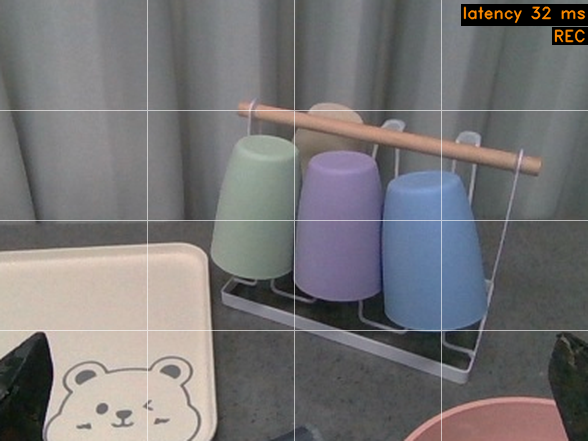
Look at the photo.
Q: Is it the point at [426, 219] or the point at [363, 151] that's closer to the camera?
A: The point at [426, 219]
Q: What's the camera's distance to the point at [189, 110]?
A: Approx. 0.67 m
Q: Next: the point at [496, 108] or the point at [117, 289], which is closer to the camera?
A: The point at [117, 289]
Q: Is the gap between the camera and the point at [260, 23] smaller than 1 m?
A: Yep
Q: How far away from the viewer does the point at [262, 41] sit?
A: Approx. 0.61 m
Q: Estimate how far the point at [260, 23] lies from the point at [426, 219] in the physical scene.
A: Approx. 0.29 m
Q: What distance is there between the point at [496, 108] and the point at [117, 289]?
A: Approx. 0.48 m
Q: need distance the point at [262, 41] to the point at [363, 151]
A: Approx. 0.18 m
